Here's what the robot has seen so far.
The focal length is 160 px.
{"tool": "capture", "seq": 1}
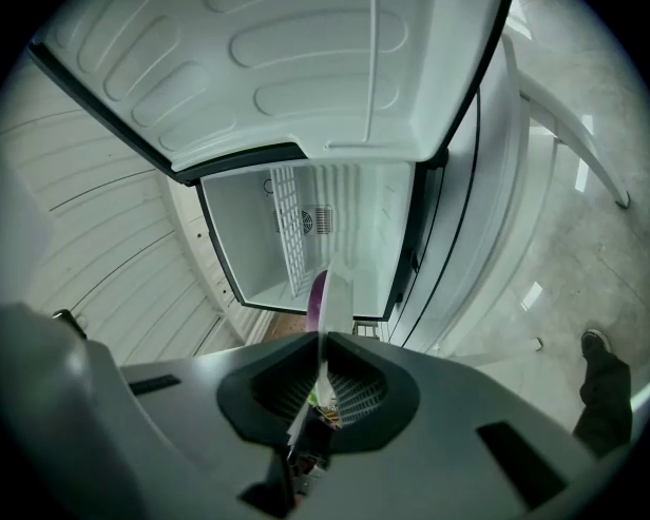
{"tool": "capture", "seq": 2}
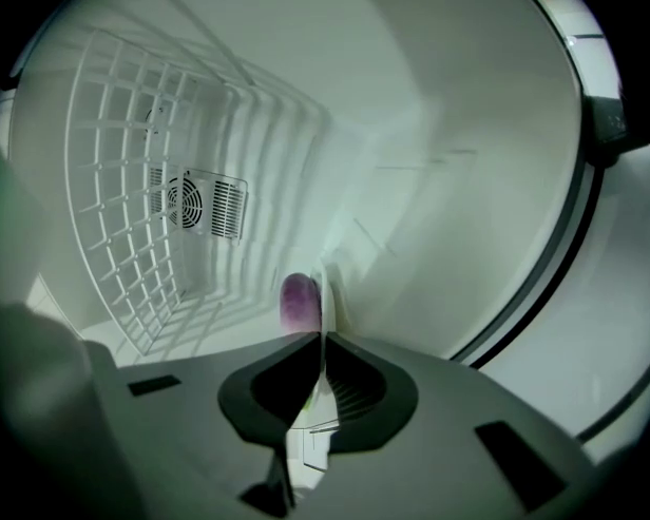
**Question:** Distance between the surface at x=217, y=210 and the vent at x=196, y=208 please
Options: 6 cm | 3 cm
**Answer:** 3 cm

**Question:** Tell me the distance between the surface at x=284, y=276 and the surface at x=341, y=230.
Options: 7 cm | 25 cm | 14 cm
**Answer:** 14 cm

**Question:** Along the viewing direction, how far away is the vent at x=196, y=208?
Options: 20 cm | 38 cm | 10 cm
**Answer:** 20 cm

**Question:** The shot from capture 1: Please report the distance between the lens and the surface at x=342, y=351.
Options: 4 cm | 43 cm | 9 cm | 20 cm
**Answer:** 9 cm

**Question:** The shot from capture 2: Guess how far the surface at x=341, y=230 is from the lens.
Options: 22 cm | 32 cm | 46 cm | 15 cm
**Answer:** 22 cm

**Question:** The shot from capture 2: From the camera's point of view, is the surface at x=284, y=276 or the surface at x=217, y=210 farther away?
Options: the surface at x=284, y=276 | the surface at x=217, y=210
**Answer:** the surface at x=284, y=276

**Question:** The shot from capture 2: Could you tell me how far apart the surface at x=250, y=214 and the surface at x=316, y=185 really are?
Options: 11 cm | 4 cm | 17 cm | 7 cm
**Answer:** 11 cm

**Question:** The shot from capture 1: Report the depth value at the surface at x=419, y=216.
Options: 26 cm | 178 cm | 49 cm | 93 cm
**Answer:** 26 cm

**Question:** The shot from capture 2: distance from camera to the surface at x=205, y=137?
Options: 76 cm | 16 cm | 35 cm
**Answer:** 16 cm

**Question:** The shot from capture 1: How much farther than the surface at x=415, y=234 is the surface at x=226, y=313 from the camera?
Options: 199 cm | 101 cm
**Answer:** 199 cm

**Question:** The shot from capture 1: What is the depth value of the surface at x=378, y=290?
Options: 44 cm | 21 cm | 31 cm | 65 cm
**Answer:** 44 cm

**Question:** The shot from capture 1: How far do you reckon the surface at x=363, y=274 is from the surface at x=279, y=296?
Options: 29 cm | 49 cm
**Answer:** 29 cm

